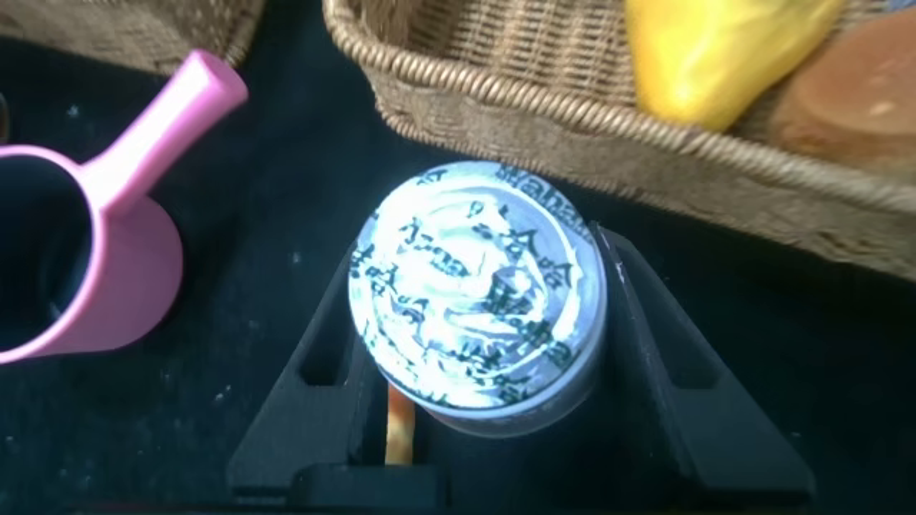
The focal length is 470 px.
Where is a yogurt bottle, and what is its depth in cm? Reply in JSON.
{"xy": [478, 285], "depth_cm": 8.3}
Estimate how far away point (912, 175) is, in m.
0.14
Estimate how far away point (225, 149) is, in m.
0.24
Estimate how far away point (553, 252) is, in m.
0.09
